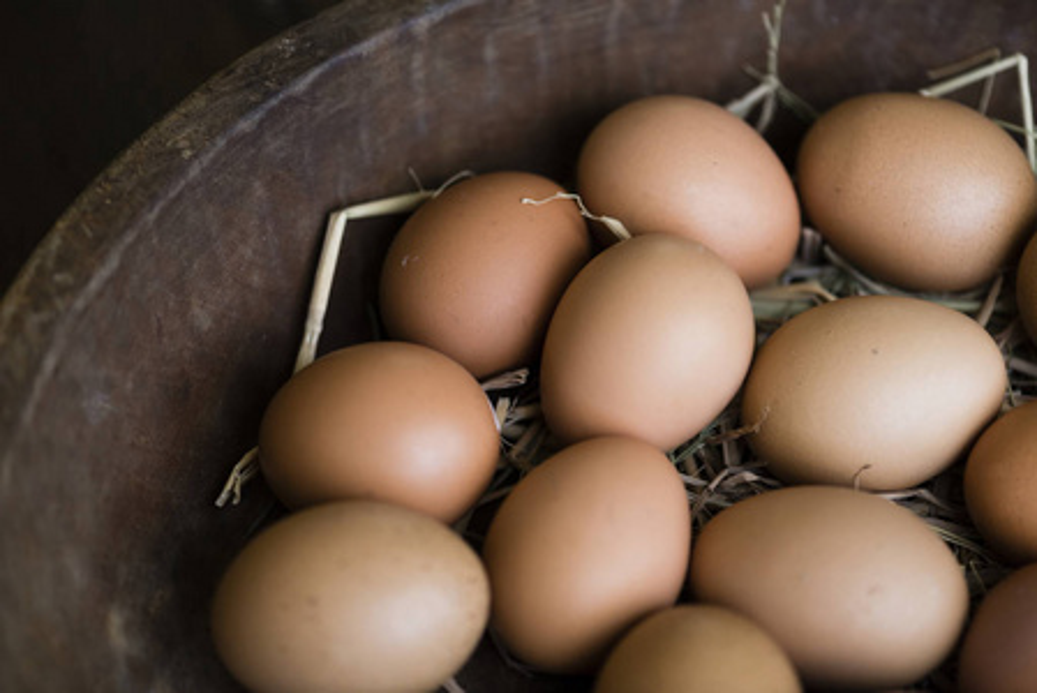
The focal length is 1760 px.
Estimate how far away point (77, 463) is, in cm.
33.3
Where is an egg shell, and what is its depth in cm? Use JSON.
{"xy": [871, 391], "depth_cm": 36.7}
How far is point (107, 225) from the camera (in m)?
0.342
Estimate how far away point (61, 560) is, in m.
0.326
